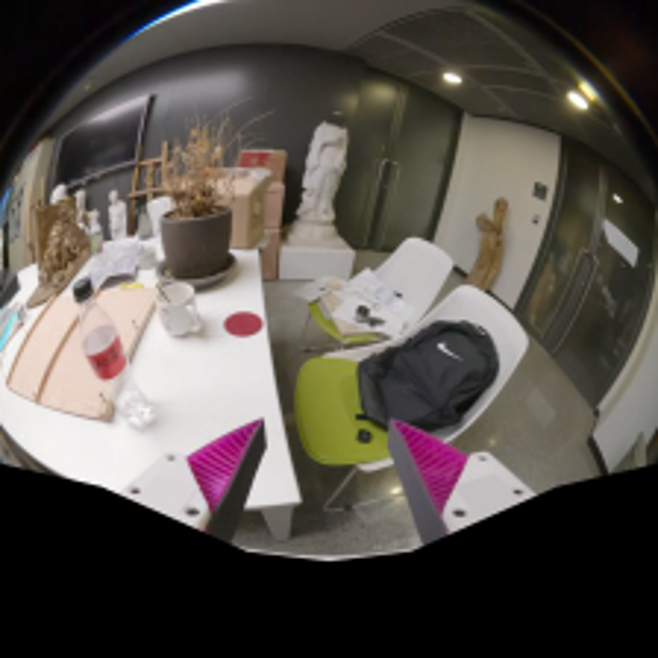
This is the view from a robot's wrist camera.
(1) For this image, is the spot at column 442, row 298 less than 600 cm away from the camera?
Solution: Yes
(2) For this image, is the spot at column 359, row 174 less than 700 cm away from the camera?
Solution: Yes
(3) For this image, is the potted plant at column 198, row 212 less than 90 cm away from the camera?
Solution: Yes
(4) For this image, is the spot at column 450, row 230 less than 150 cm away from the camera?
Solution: No
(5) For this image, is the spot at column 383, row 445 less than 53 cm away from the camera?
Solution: No
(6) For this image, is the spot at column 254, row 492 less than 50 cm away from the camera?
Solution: Yes
